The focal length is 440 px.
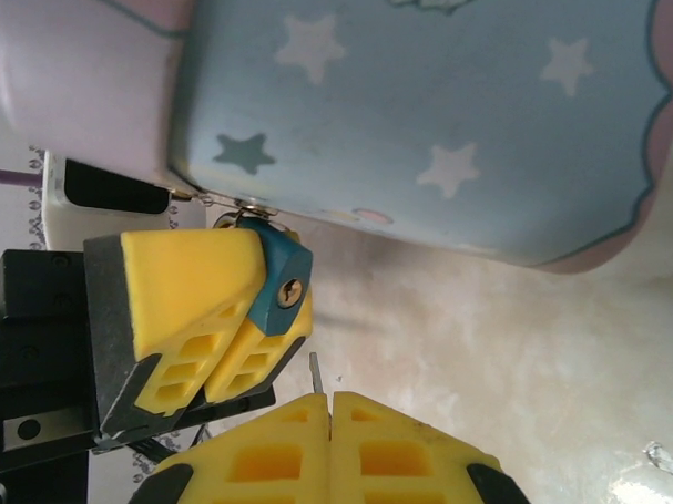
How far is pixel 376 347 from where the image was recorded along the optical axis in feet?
0.750

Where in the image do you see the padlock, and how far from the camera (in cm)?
(283, 290), 11.1 cm

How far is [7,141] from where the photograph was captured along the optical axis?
1.956 ft

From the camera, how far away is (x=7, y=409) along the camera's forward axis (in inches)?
5.17

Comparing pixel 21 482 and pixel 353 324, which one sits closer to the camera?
pixel 21 482

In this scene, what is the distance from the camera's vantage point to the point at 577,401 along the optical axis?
12.9 centimetres

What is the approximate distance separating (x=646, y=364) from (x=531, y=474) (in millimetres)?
56

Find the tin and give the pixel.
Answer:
(440,114)

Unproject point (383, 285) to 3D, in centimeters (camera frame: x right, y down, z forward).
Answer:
(2.4, 1.7, 22.3)

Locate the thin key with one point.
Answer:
[314,372]

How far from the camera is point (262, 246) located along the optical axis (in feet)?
0.373

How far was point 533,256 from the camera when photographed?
63 millimetres

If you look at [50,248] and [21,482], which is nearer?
[21,482]

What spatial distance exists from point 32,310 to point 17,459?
0.045 m

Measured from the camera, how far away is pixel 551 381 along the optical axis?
0.137 m

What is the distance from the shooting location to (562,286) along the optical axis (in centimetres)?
13.3

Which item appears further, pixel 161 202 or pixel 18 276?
pixel 161 202

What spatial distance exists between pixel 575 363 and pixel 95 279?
0.145 metres

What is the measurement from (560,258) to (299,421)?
52 millimetres

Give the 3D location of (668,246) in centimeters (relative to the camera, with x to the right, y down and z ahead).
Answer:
(8.2, -0.1, 10.7)
